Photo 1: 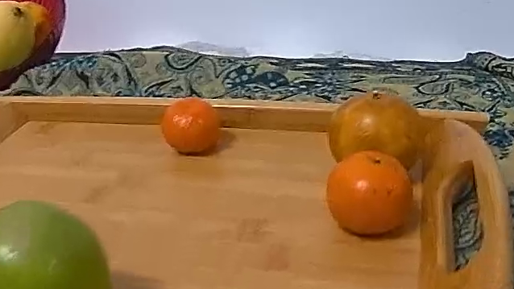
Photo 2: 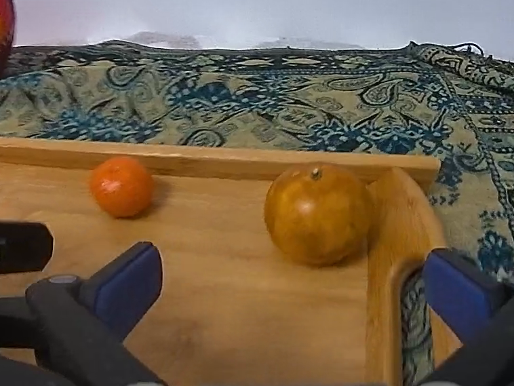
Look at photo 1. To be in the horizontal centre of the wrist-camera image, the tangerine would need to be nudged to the left.
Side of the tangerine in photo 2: left.
